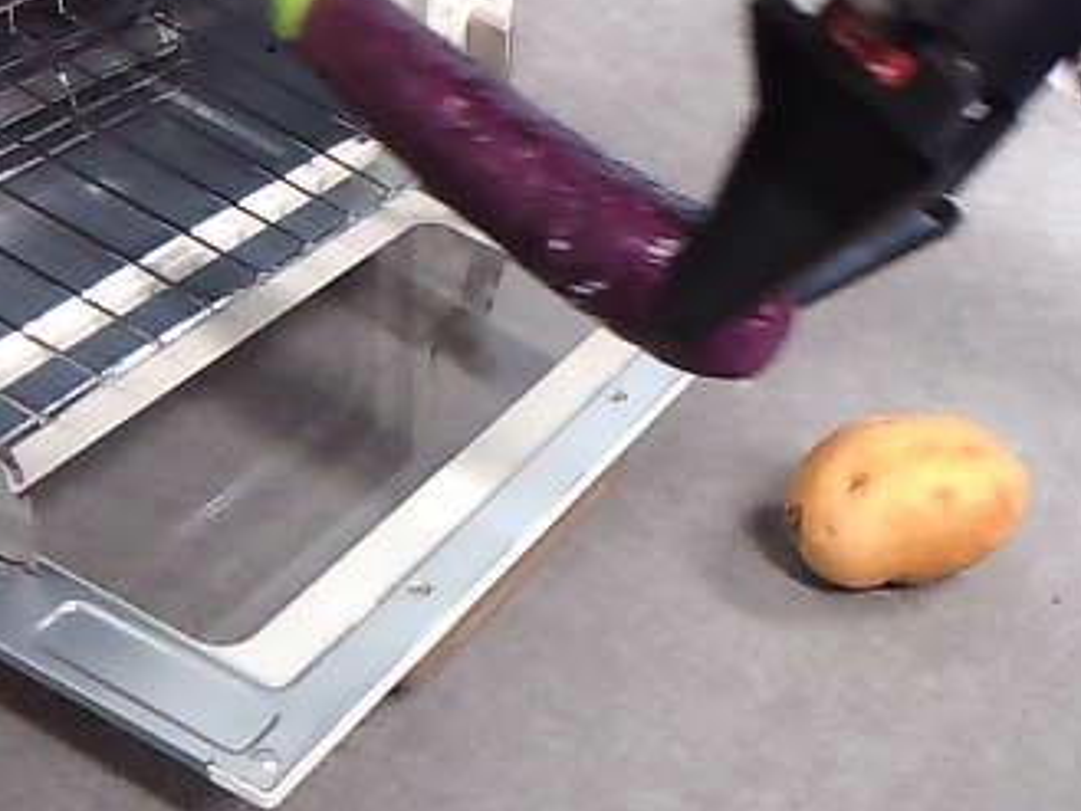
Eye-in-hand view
Input: How long do you think the potato located at (905, 497) is? No need to be exact.
Output: Approx. 9 cm.
Input: Judging by the image, how wide do you think the potato located at (905, 497) is? No need to be exact.
Output: Approx. 6 cm.
Input: Compute the depth of the potato located at (905, 497) in camera coordinates. No need to be exact.
Output: Approx. 53 cm.
